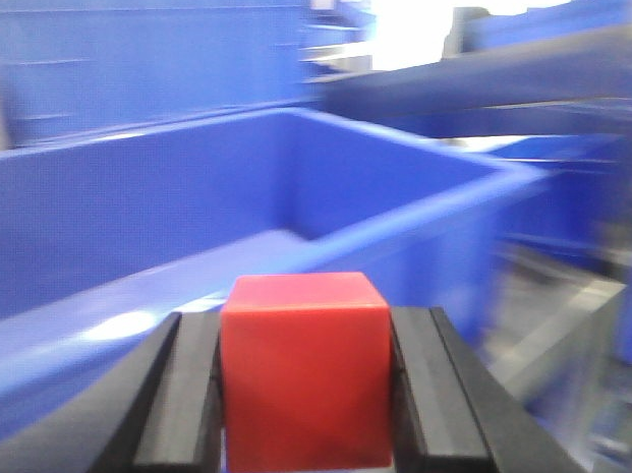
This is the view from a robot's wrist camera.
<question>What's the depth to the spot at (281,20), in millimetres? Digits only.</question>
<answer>660</answer>
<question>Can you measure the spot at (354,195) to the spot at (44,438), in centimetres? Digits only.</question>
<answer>54.0</answer>
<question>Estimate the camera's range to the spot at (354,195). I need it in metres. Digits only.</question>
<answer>0.595</answer>
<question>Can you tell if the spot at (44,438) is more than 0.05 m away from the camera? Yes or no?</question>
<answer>yes</answer>
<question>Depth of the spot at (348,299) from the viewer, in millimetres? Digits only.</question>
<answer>101</answer>
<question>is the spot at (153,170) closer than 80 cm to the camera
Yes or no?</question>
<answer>yes</answer>
